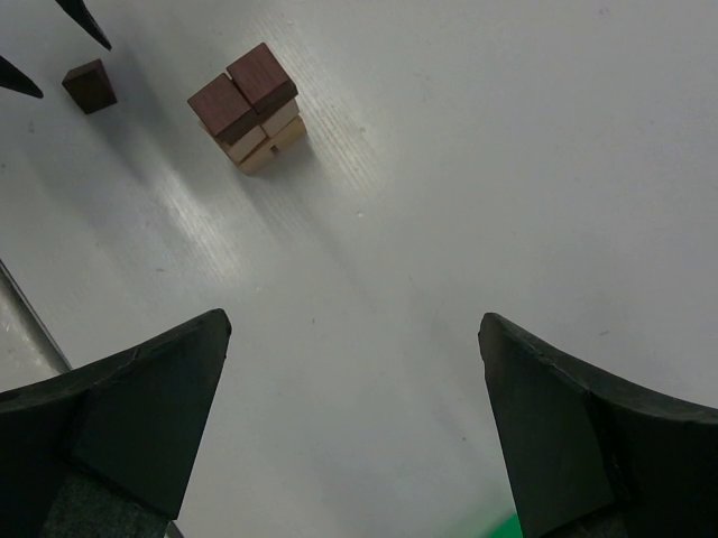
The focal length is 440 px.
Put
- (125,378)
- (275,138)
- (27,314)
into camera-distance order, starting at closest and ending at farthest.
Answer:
(125,378) < (275,138) < (27,314)

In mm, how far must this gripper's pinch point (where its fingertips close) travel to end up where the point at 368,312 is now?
227

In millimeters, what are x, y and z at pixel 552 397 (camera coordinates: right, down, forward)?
(38, 27, 90)

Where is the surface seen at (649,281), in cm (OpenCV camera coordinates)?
(24.3, 1.3, 37.8)

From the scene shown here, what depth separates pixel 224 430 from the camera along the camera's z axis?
373 mm

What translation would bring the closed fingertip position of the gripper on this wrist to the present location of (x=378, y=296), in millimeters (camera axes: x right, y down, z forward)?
(14, 7, 226)

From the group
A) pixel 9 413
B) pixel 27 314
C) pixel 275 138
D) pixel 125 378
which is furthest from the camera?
pixel 27 314

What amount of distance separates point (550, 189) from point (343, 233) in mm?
181

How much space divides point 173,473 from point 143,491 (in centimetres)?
1.4

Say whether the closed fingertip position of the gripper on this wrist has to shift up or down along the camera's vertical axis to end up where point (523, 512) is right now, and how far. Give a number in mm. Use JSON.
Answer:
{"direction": "down", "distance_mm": 42}

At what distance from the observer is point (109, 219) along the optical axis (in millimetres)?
373

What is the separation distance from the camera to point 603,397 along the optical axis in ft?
0.253

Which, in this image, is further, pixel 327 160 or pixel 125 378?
pixel 327 160

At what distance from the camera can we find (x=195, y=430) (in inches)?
4.91

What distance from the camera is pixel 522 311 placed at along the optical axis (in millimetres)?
377

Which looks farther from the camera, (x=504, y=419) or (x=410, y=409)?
(x=410, y=409)

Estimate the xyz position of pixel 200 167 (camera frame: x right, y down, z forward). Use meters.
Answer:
(-0.143, -0.085, 0.374)

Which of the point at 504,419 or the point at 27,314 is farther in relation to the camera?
the point at 27,314

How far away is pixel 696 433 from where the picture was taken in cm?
5.1

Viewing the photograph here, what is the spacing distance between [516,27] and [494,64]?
38 millimetres

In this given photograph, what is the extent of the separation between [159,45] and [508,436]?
0.410 metres

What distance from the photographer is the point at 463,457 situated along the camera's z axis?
376mm

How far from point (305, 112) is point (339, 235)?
109 mm

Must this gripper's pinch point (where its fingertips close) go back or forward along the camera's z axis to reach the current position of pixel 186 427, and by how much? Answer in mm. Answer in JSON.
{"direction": "back", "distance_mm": 31}

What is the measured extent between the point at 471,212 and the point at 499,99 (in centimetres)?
10.1

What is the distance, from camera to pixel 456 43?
0.377 m

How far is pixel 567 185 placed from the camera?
1.239 ft
